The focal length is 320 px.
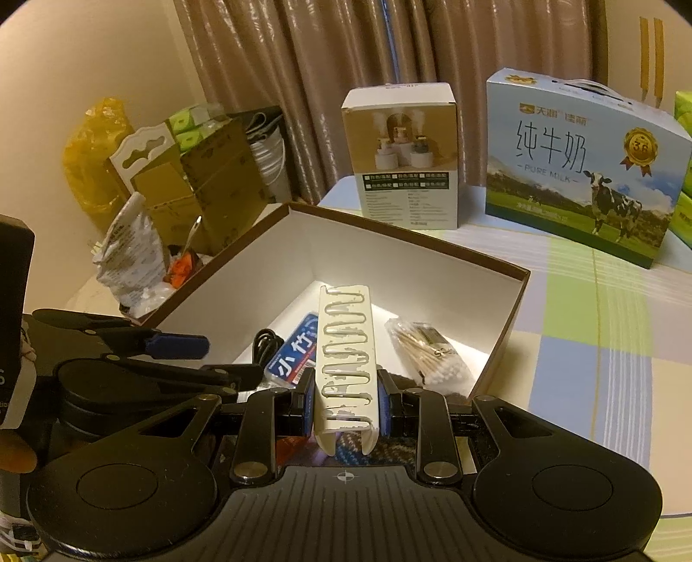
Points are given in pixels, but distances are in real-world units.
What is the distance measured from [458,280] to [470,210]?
250mm

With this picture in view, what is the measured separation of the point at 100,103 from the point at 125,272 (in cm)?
81.3

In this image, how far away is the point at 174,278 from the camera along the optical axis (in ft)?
2.867

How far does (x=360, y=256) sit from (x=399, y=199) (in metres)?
0.140

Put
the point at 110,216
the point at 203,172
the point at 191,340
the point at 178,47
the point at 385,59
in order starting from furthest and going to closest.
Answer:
the point at 178,47 → the point at 110,216 → the point at 385,59 → the point at 203,172 → the point at 191,340

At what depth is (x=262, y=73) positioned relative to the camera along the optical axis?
3.958 ft

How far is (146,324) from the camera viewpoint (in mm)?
242

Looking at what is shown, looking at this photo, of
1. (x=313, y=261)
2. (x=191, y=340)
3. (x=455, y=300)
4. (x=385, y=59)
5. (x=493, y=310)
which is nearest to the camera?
(x=191, y=340)

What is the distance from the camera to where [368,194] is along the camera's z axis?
16.09 inches

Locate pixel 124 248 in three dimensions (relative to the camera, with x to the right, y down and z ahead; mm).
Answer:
(-675, -155, 816)

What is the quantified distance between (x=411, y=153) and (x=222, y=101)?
1545 millimetres

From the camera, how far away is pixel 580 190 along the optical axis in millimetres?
310

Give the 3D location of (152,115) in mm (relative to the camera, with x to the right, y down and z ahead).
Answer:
(-976, -937, 1234)

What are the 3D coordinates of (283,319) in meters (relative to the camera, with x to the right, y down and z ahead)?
(-0.071, 0.023, 0.371)

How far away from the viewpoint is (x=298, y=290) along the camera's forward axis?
388mm

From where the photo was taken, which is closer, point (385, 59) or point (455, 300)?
point (455, 300)

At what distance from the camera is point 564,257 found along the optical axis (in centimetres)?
35.0

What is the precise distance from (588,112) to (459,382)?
33.0 cm

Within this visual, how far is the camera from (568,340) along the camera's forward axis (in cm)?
27.5

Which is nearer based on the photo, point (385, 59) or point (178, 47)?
point (385, 59)

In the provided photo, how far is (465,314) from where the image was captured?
0.270 meters

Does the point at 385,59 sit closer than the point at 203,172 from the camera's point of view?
No

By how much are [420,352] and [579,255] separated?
0.905ft
